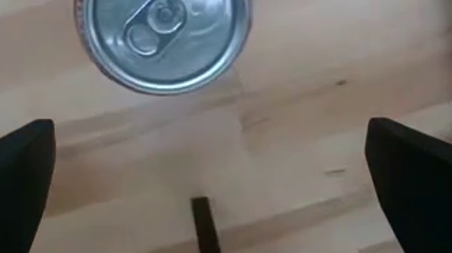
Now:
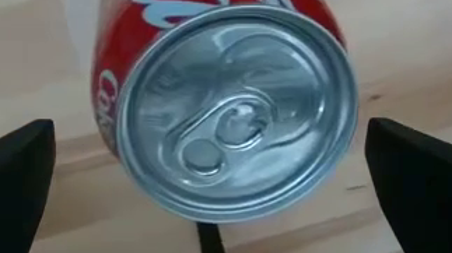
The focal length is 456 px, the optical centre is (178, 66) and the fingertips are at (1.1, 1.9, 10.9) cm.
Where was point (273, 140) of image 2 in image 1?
[192, 32]
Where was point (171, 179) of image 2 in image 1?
[122, 58]
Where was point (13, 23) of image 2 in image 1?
[34, 20]
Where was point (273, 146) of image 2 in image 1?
[193, 37]
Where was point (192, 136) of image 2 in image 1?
[133, 23]
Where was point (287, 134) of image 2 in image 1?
[202, 29]
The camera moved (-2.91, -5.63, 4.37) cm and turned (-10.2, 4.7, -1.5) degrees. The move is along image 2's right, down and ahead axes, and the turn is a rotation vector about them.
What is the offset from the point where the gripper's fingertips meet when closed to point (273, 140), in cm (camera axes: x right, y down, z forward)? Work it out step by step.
Same point in image 1: (192, 32)
Lens distortion: small
With the camera's turn undone = (192, 32) rotated by (10.2, -4.7, 1.5) degrees = (156, -52)
Shift in y = -52 − 140 = -192 px
Pixels from centre = -52 − 66 = -118 px
Depth = (focal length × move down − pixels from centre × move ahead) ÷ shift = (456 × (-5.63) − (-118) × 4.37) ÷ (-192) = (-2567.28 − (-515.66)) ÷ (-192) = -2051.62 ÷ (-192) = 10.7 cm
Right of the camera = (x − centre x) × depth ÷ focal length = (273 − 178) × 10.7 ÷ 456 = 2.2 cm
Down from the camera = (y − centre y) × depth ÷ focal length = (140 − 66) × 10.7 ÷ 456 = 1.7 cm
From the fingertips = (right, down, depth) − fingertips = (2.2, 1.7, 10.7) − (1.1, 1.9, 10.9) = (1.1, -0.2, -0.2) cm
Between the fingers? yes
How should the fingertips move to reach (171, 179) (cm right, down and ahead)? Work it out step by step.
Same point in image 1: (122, 58)
Lens distortion: small
With the camera's turn undone = (122, 58) rotated by (10.2, -4.7, 1.5) degrees = (83, -27)
Shift in y = -27 − 179 = -206 px
Pixels from centre = -27 − 66 = -93 px
Depth = (focal length × move down − pixels from centre × move ahead) ÷ shift = (456 × (-5.63) − (-93) × 4.37) ÷ (-206) = (-2567.28 − (-406.41)) ÷ (-206) = -2160.87 ÷ (-206) = 10.5 cm
Right of the camera = (x − centre x) × depth ÷ focal length = (171 − 178) × 10.5 ÷ 456 = -0.2 cm
Down from the camera = (y − centre y) × depth ÷ focal length = (179 − 66) × 10.5 ÷ 456 = 2.6 cm
From the fingertips = (right, down, depth) − fingertips = (-0.2, 2.6, 10.5) − (1.1, 1.9, 10.9) = (-1.3, 0.7, -0.4) cm
Between the fingers? yes
